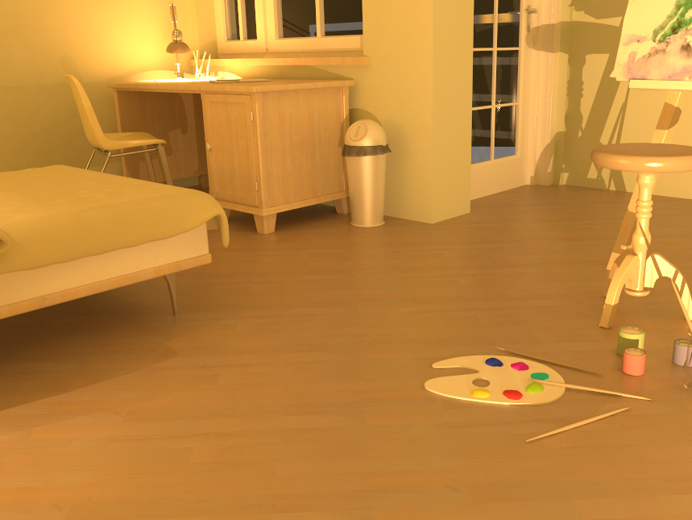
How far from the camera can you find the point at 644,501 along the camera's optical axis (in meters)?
1.39

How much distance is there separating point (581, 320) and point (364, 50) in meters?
2.05

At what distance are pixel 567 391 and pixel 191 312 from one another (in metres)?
1.32

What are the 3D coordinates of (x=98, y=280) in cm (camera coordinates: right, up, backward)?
(-75, -6, -221)

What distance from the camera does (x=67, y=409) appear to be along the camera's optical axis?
6.08 feet

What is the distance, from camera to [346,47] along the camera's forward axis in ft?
13.2

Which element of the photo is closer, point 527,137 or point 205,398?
point 205,398

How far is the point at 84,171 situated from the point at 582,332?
2.01 m

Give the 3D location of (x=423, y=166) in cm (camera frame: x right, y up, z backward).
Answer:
(40, 48, -365)

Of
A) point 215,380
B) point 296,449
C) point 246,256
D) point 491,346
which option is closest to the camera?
point 296,449

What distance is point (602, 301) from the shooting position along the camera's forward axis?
8.15 feet

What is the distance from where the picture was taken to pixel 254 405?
6.03 feet

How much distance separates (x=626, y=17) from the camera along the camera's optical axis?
107 inches

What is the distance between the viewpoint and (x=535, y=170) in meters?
4.63

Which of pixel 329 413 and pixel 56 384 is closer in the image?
pixel 329 413

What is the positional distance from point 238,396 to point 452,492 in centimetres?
68

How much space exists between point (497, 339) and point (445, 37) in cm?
187

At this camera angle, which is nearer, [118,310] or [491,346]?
[491,346]

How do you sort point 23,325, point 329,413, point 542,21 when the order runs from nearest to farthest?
1. point 329,413
2. point 23,325
3. point 542,21

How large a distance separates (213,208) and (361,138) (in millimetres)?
1352

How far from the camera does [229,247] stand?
11.0 ft

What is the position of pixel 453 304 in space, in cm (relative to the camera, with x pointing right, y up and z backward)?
(38, -16, -251)

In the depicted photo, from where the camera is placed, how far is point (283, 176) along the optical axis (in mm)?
3628
